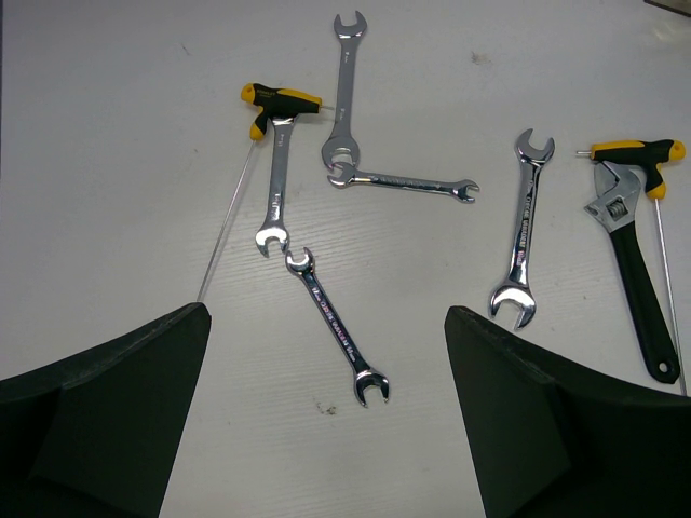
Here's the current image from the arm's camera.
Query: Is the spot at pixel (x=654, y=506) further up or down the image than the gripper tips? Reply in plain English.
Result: The spot at pixel (x=654, y=506) is further down in the image.
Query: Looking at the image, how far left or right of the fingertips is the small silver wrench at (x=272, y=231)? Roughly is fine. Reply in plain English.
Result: From here, 6 cm left.
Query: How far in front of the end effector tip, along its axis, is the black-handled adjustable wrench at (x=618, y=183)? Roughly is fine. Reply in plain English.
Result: That'd be 21 cm.
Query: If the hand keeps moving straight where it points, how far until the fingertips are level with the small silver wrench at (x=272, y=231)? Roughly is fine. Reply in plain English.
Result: Close to 18 cm.
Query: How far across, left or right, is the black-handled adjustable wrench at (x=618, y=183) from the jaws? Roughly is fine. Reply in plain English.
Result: Just about 25 cm right.
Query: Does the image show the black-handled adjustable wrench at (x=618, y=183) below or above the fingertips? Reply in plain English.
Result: In the image, the black-handled adjustable wrench at (x=618, y=183) is above the fingertips.
